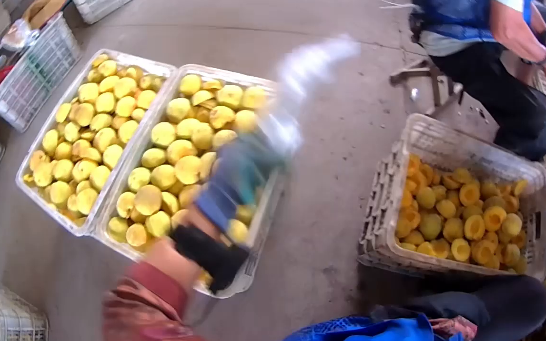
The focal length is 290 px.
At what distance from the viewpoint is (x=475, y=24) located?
1.966 ft

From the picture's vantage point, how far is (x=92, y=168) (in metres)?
0.66

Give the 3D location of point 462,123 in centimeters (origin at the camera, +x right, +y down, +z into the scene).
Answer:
(75.7, -16.9, 98.6)

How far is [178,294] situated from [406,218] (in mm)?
629

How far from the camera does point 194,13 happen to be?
1213mm

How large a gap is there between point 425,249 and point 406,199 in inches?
5.81

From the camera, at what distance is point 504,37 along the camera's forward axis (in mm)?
489

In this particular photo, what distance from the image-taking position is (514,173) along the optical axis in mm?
704

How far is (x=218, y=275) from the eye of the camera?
32.9cm

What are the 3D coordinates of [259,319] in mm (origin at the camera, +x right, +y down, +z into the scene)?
(-39, 406, 725)

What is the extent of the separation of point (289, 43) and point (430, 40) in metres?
0.56

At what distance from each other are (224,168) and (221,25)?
1039 mm

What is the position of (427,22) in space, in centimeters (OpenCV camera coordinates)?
(46.6, -43.4, 70.8)

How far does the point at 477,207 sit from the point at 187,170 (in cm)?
81.4

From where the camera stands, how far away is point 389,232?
568mm

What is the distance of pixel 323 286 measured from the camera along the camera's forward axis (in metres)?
0.77

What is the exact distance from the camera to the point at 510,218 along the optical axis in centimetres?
61.4
